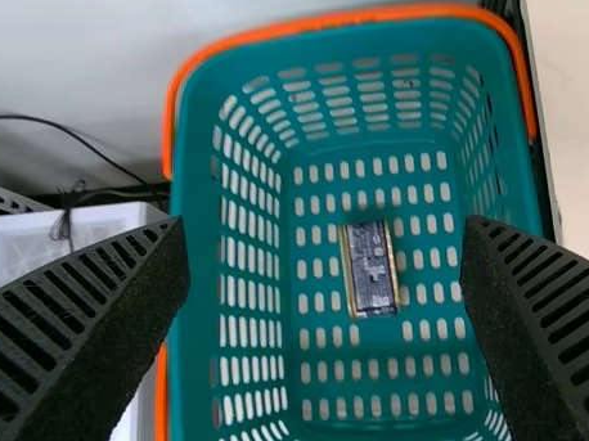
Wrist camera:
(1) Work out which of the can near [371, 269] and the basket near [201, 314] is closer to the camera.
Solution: It's the basket.
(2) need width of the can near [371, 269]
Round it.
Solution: Close to 5 cm.
